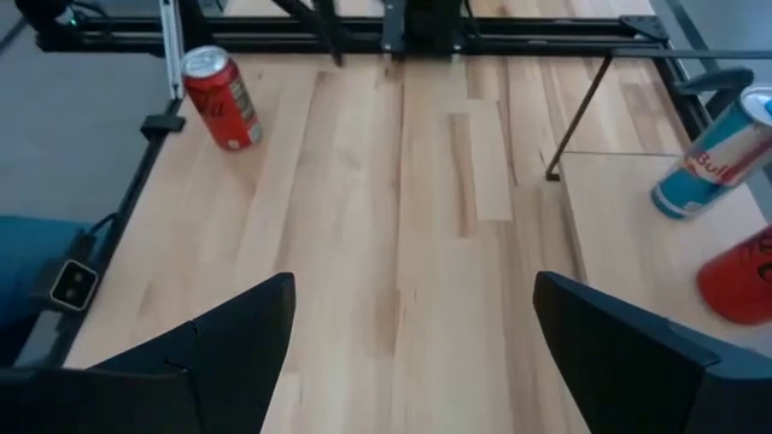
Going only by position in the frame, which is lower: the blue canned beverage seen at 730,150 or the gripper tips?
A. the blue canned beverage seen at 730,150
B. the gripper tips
B
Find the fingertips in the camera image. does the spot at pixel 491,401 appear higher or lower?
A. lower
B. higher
A
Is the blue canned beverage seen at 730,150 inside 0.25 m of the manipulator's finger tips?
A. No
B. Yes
A
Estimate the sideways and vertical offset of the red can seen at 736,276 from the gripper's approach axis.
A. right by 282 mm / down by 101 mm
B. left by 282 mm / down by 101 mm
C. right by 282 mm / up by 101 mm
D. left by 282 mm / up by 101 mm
A
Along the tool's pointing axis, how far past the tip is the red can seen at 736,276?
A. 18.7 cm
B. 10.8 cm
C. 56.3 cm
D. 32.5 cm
A
